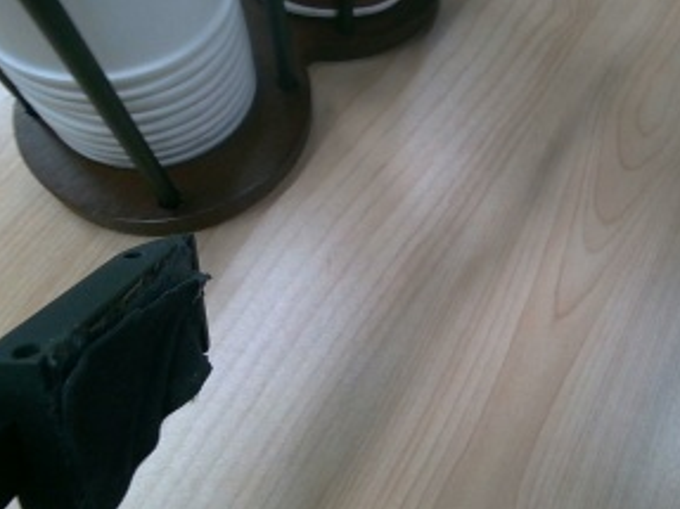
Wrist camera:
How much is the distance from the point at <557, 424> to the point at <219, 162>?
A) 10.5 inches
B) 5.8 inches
B
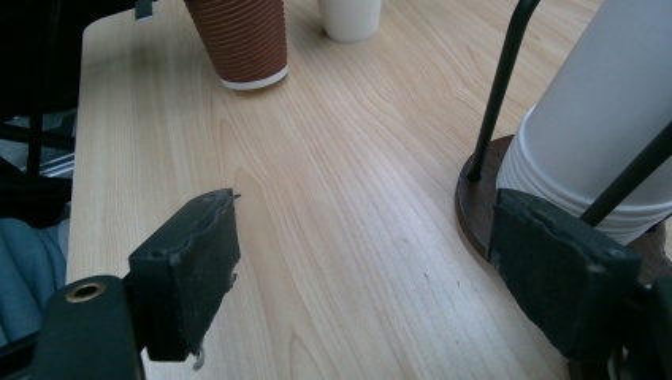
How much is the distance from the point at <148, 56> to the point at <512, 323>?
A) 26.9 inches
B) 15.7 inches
B
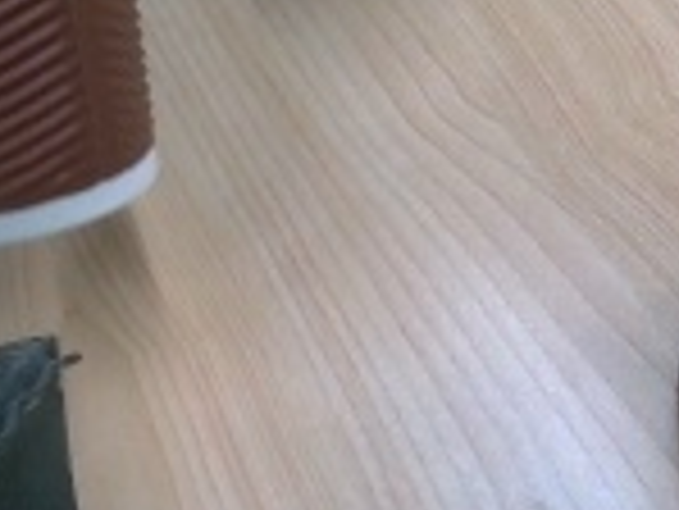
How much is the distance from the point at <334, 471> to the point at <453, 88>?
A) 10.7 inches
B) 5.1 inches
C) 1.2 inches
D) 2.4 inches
B
